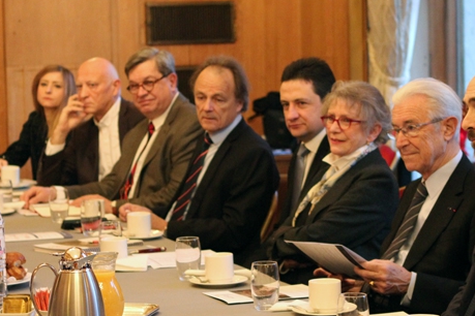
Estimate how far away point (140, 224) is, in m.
3.918
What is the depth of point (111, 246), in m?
3.402
